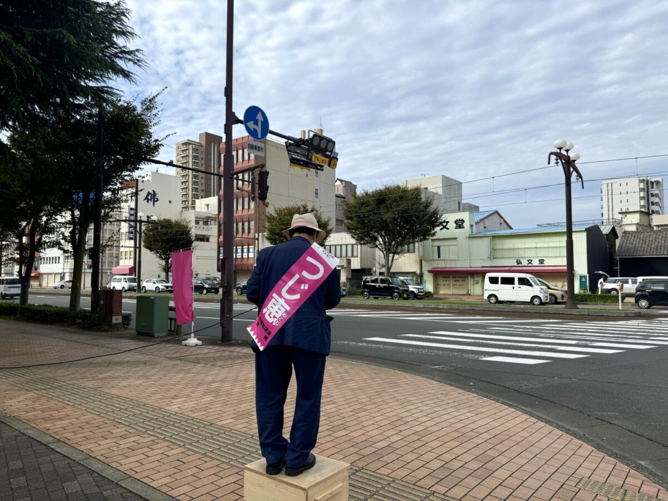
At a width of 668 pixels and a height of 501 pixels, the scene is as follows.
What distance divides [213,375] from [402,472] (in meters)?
4.51

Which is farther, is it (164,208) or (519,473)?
(164,208)

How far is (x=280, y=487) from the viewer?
8.79ft

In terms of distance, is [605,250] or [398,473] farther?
[605,250]

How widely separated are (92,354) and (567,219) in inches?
804

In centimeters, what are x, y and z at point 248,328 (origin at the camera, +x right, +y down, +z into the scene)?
(-57, 52, 316)

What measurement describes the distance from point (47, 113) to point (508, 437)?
11185mm

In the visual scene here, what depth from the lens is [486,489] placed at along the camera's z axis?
3.30 metres

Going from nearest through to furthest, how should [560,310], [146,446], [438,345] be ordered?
[146,446]
[438,345]
[560,310]

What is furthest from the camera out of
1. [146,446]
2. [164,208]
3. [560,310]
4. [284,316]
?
[164,208]

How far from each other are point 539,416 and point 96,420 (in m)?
4.86

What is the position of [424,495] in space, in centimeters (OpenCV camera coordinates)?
(60, 163, 314)

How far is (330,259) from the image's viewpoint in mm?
2984

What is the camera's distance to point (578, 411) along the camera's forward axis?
5832 mm

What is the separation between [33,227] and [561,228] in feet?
124

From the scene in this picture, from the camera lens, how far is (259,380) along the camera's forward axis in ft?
9.41

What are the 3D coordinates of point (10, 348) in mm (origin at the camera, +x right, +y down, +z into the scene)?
(-6978, 2122, 10227)

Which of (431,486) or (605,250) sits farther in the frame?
(605,250)

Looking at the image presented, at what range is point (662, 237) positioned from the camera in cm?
4162

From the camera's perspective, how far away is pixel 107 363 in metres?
8.36

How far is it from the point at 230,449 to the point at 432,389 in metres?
3.51

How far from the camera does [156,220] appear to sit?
6350 cm

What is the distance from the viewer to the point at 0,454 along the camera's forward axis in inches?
150
